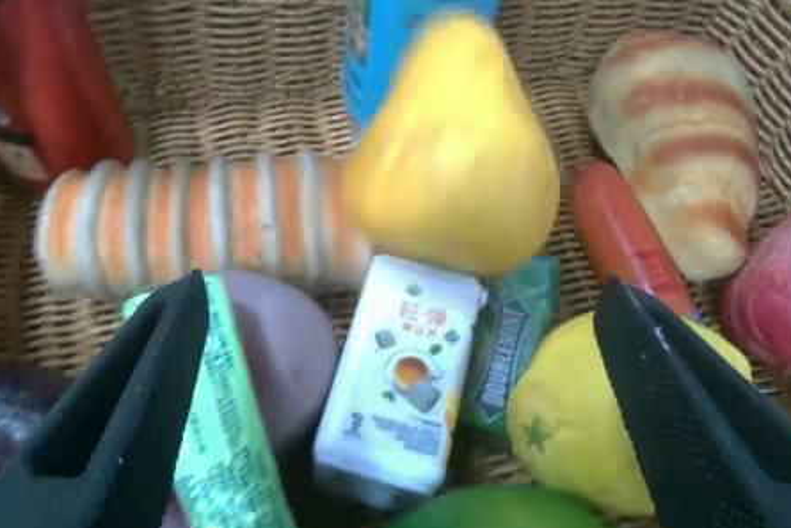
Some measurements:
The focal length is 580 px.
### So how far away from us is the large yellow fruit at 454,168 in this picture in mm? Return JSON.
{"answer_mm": 172}

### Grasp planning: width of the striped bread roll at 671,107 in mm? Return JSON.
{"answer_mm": 60}

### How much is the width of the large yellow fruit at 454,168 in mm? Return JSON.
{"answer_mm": 64}

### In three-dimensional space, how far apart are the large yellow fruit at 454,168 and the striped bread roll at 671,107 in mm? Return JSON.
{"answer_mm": 133}

